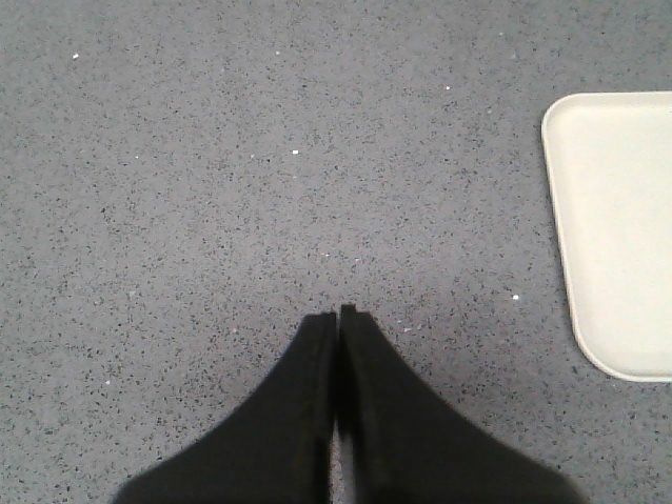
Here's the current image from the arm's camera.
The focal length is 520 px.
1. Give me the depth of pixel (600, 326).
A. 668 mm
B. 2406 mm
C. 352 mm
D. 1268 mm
C
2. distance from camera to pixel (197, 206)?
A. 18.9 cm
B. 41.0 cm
B
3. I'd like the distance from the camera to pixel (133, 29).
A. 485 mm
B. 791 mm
A
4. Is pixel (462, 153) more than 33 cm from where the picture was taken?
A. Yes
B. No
A
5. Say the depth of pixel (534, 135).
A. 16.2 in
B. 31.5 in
A
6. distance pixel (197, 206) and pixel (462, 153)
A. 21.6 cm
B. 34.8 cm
A
